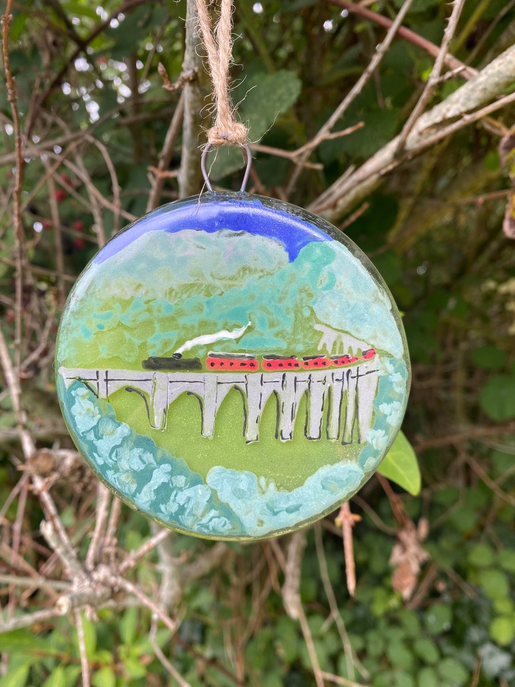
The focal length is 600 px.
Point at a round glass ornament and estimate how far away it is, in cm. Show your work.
Location: (231, 367)
Edge pixels: (66, 304), (396, 428)
Apparent span = √((396 - 66)² + (428 - 304)²) = 353 px
Physical span ≈ 9.8 cm
Depth = focal length × physical span / apparent span = 600 × 9.8 / 353 = 16.7 cm
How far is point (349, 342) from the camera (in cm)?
16.7
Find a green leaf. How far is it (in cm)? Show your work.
Location: (401, 465)
Edge pixels: (395, 437), (413, 495)
Apparent span = √((413 - 395)² + (495 - 437)²) = 61 px
Physical span ≈ 2.0 cm
Depth = focal length × physical span / apparent span = 600 × 2.0 / 61 = 19.7 cm
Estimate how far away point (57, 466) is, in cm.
27.0
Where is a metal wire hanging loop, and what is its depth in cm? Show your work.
Location: (206, 174)
Edge pixels: (200, 167), (250, 168)
Apparent span = √((250 - 200)² + (168 - 167)²) = 50 px
Physical span ≈ 1.4 cm
Depth = focal length × physical span / apparent span = 600 × 1.4 / 50 = 16.8 cm
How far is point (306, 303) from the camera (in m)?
0.165
